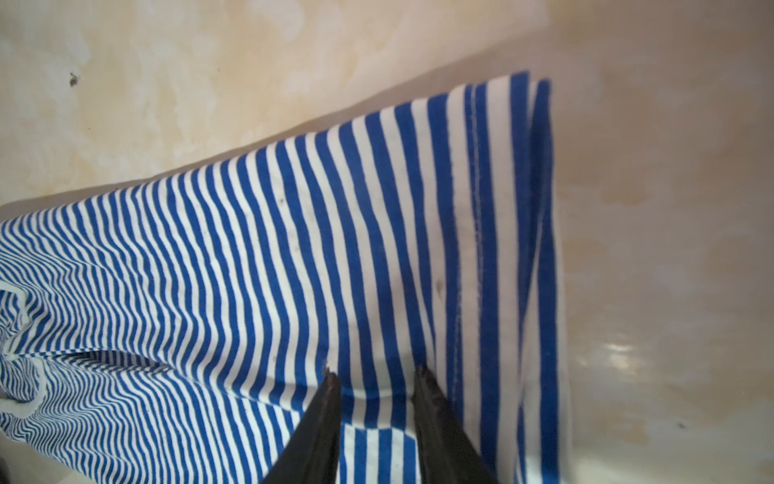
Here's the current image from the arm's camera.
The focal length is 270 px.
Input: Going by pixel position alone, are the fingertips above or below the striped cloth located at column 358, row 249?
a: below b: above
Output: a
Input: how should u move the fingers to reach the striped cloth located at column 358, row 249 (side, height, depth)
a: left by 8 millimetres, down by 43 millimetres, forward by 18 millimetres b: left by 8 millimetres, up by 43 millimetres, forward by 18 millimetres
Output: b
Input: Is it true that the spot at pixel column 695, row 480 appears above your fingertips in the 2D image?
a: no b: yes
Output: a
